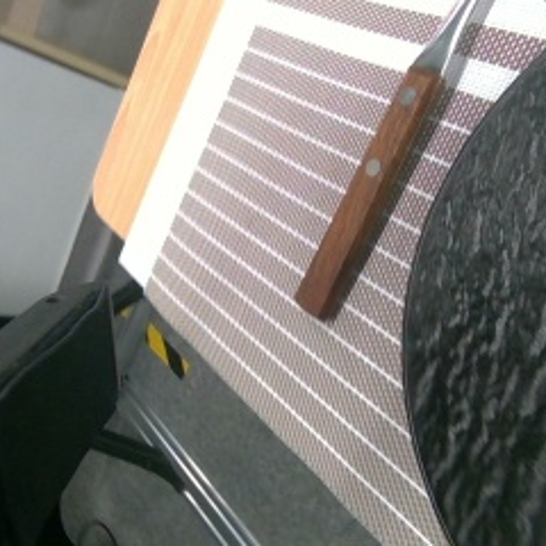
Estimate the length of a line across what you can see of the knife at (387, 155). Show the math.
True size: about 1.4 cm
Endpoints: (368, 146), (403, 163)
Size in pixels = sqrt((403 - 368)^2 + (163 - 146)^2) = 39 px
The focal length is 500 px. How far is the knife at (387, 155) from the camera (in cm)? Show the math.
Depth = focal length * true size / size in pixels = 500 * 1.4 / 39 = 17.9 cm
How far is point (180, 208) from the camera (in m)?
0.263
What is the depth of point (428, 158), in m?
0.178
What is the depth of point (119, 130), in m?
0.347
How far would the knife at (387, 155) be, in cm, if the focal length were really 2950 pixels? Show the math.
Depth = focal length * true size / size in pixels = 2950 * 1.4 / 39 = 105.9 cm
